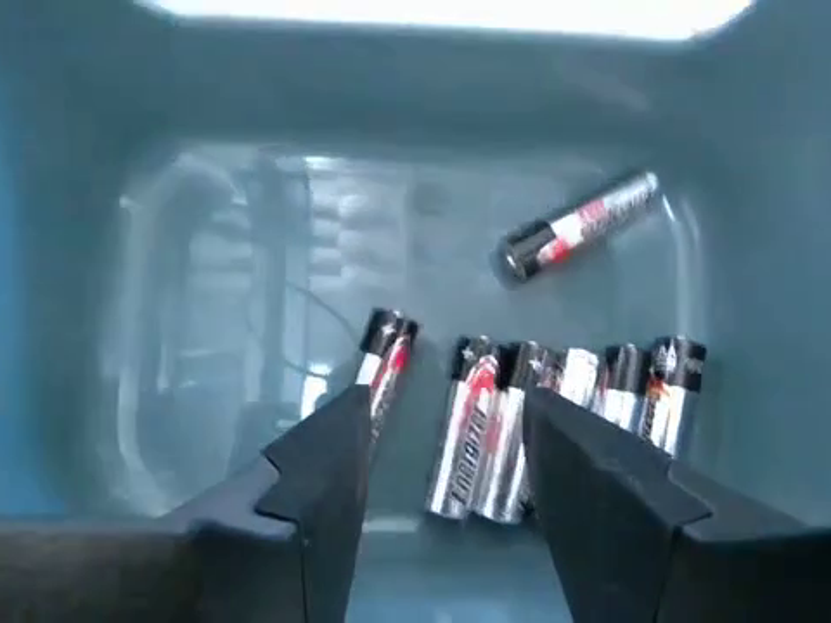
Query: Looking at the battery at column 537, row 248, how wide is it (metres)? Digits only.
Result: 0.012
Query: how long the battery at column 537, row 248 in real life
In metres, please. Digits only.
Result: 0.052
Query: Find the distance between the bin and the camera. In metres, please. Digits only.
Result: 0.170
